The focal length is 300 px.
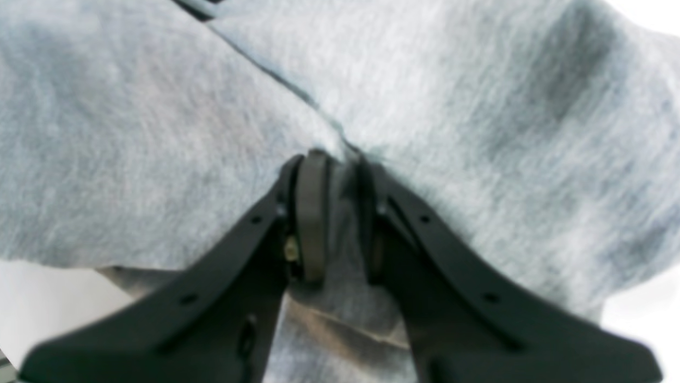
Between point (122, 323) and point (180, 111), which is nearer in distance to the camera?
point (122, 323)

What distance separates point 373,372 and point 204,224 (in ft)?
0.282

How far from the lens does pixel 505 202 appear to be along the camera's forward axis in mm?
107

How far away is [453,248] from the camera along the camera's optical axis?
7.1 cm

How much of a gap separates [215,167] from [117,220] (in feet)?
0.165

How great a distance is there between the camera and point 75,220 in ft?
0.425

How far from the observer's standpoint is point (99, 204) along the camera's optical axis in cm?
13.0

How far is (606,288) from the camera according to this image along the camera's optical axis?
0.099 m

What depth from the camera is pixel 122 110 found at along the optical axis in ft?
0.429

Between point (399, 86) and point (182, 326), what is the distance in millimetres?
104

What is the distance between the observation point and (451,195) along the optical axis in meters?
0.109

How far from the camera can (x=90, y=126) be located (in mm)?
133

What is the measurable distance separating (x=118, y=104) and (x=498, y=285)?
159 mm

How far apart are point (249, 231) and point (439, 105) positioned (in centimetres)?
8.4

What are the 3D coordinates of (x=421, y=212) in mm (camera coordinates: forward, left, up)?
(84, -23, -6)

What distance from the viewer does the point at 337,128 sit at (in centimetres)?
11.9

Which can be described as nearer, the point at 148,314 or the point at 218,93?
the point at 148,314

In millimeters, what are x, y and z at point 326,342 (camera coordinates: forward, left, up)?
(107, 5, -54)

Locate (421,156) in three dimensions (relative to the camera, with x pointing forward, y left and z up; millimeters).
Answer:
(115, -31, 14)

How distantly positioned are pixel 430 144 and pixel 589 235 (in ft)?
0.204

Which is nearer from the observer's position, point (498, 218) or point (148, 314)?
point (148, 314)
